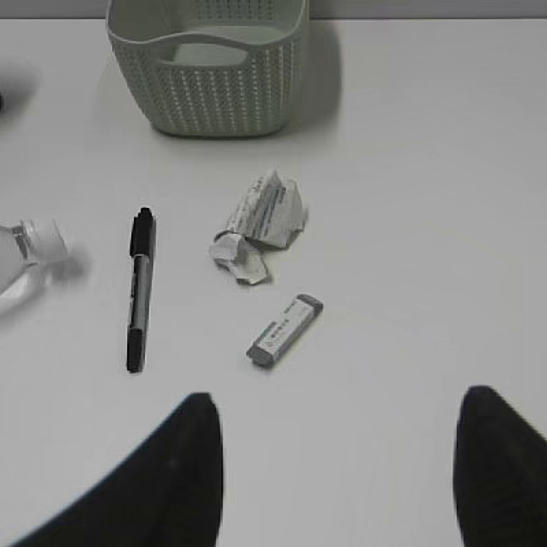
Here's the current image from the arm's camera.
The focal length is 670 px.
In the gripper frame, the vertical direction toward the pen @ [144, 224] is down.
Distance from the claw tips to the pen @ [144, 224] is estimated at 39.1 centimetres.
